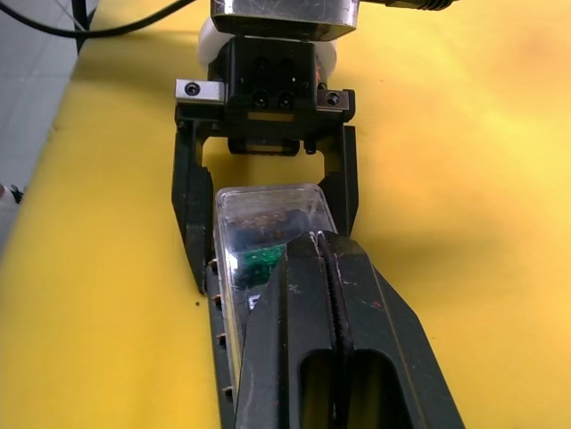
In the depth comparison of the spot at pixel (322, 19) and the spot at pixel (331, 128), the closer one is the spot at pixel (322, 19).
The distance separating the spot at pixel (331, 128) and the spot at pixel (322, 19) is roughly 7.7 cm.
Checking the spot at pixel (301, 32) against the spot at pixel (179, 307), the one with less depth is the spot at pixel (301, 32).
